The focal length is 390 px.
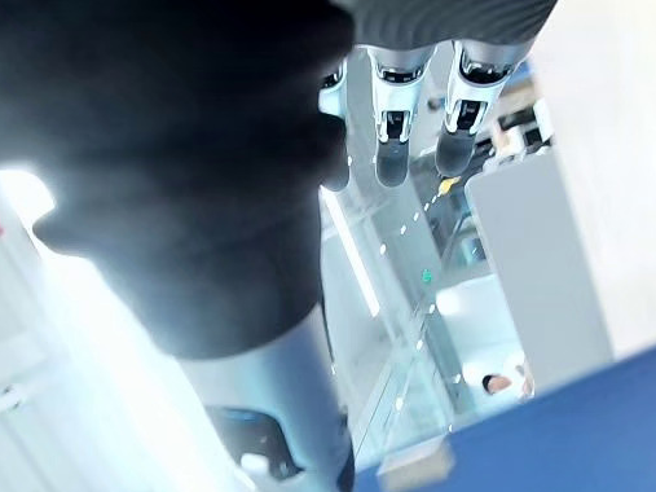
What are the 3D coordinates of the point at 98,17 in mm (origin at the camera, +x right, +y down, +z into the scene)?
(-25, -25, 45)

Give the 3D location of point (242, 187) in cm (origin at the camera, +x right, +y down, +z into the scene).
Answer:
(-1.3, -0.9, 6.4)

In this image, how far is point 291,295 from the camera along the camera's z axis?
7.3cm

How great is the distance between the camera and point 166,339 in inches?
2.81

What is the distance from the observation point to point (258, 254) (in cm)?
6.8

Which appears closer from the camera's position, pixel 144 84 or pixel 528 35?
pixel 144 84

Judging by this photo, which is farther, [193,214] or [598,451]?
[598,451]

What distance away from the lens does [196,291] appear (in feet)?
0.21

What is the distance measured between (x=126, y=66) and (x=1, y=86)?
0.048ft

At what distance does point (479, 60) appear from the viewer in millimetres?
132

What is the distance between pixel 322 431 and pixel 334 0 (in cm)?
7.7

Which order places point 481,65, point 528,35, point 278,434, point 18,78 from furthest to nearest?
point 481,65 > point 528,35 > point 278,434 > point 18,78

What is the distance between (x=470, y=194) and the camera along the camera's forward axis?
107.0cm

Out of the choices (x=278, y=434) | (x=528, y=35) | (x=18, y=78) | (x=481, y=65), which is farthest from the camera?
(x=481, y=65)

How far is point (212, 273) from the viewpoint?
0.214 feet

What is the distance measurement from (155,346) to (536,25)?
12.3 cm

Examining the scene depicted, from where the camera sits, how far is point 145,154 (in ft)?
0.19

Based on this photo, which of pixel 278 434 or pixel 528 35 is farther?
pixel 528 35

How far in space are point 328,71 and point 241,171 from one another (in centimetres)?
2.3

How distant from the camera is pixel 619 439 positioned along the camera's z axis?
0.454 feet

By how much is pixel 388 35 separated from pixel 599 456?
16.2cm

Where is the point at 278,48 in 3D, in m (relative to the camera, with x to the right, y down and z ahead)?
(-0.007, -0.028, 0.058)

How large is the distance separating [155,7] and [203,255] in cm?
3.3
